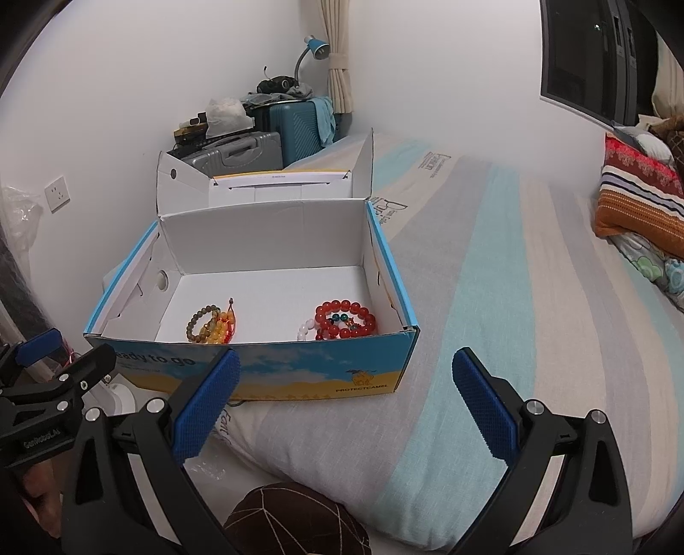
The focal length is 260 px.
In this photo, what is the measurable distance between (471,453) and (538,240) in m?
0.590

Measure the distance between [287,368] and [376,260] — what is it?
0.553 ft

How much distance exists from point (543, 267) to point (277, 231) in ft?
1.792

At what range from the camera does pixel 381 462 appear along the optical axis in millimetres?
211

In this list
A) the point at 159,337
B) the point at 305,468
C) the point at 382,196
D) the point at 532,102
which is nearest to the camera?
the point at 305,468

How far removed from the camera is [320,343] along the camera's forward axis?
0.190m

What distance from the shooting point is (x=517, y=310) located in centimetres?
36.0

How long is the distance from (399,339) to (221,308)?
27.8 centimetres

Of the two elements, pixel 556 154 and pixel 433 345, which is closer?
pixel 433 345

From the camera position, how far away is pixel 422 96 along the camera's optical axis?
102.6cm

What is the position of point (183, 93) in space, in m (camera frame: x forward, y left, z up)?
(0.693, 0.660, 0.736)

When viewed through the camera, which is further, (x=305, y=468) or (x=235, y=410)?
(x=235, y=410)

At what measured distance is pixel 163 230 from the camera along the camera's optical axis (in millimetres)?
344

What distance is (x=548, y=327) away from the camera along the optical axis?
32.9cm

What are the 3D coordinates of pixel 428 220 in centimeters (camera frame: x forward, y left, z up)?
(60.3, -19.1, 14.0)

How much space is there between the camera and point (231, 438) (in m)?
0.257

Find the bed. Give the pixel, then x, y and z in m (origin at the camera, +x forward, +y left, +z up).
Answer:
(513, 299), at (0.381, -0.276, -0.036)

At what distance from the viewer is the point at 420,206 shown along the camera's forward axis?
0.664 m
